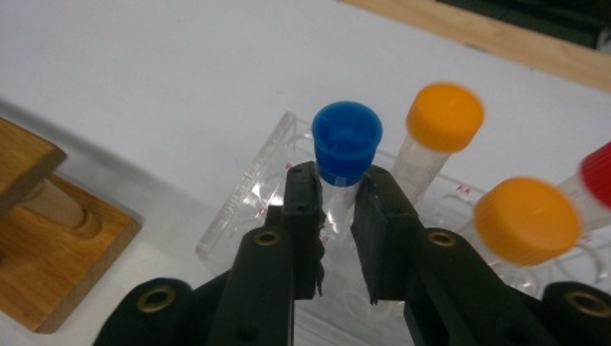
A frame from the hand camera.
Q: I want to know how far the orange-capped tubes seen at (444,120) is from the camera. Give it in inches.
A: 3.6 in
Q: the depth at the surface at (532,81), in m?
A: 0.282 m
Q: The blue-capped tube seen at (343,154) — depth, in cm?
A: 7.1 cm
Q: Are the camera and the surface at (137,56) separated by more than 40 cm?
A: no
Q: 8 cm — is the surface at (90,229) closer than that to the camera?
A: no
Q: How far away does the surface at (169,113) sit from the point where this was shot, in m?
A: 0.244 m
